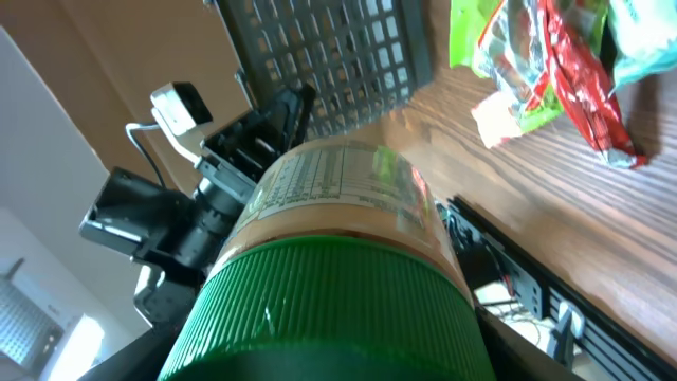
<question>When you look at this picture and think about how far things are from the camera, which would you say is nearer, point (294, 277) or point (663, 86)?</question>
<answer>Point (294, 277).</answer>
<question>When you look at this picture and think about how far things are from the camera, which would you say is nearer, point (658, 327) or point (527, 361)?</question>
<answer>Point (527, 361).</answer>
<question>How far do you reckon point (294, 277) is from point (133, 196)?</question>
<answer>Roughly 290 mm.</answer>
<question>depth from camera for point (512, 102)</question>
<answer>Roughly 318 mm.</answer>
<question>Determine the distance from point (109, 180) to point (658, 327).</question>
<answer>Roughly 496 mm.</answer>
<question>I'd like the distance from the camera to point (109, 180).</question>
<answer>Roughly 295 mm.</answer>
<question>Along the viewing direction, how far away is point (133, 196)?</question>
<answer>Roughly 299 mm.</answer>
